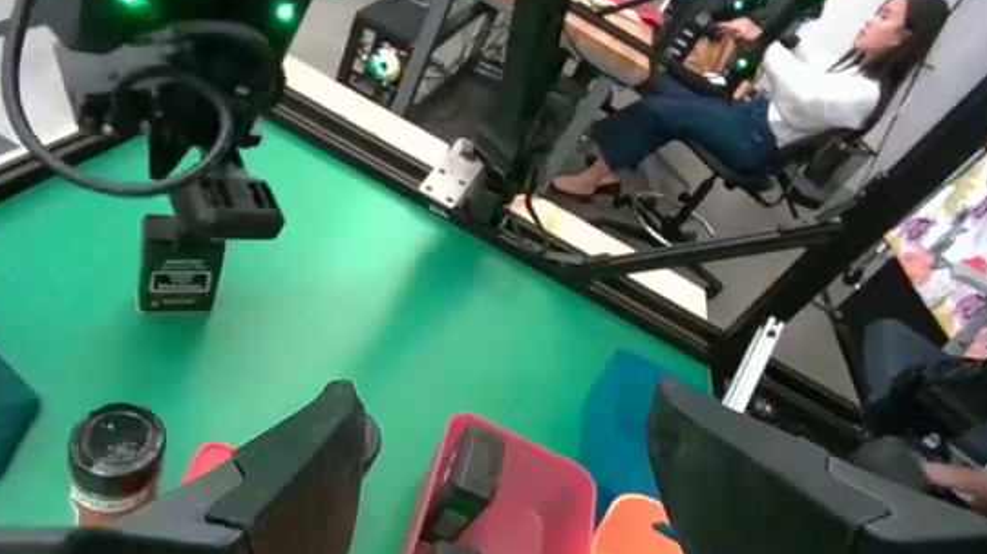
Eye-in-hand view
Operator: If the gripper moved left, as seen from its wrist camera, would that carry it toward the dark jar? Format: JSON
Robot: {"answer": "yes"}
Operator: Say the dark jar is blown rightward. Does it drift toward the middle or the edge of the image? Format: JSON
Robot: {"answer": "the middle"}
Operator: Which vertical edge of the picture, right or left, is nearest to the grey box at (176,277)? Format: JSON
Robot: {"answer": "left"}
